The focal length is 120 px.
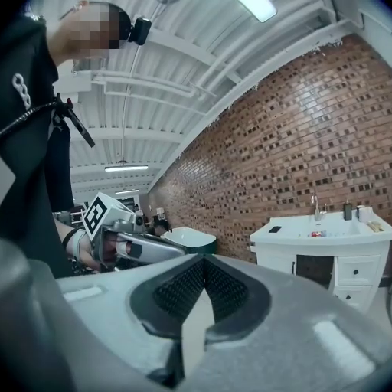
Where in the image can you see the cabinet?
(319,253)

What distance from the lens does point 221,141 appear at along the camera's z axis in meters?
1.615

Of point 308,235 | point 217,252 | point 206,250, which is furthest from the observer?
point 217,252

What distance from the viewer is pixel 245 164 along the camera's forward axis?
135.0cm

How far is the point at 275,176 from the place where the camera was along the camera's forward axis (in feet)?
3.482

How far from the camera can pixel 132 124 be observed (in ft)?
6.296

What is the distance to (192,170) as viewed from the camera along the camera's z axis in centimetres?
234.9

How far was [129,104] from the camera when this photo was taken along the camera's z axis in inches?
57.15

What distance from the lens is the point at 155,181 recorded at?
4.615m

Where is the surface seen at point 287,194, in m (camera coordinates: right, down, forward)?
(0.919, -0.021, 0.974)

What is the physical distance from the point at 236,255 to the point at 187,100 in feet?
8.559

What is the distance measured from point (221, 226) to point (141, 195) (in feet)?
16.339

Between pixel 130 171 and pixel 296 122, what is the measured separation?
4.712 m

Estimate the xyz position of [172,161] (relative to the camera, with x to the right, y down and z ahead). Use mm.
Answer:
(-642, -947, 3087)

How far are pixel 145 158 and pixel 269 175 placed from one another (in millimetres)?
3394

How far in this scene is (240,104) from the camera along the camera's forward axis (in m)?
1.243

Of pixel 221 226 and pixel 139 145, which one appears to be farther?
pixel 139 145

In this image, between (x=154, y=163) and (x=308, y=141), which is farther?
(x=154, y=163)
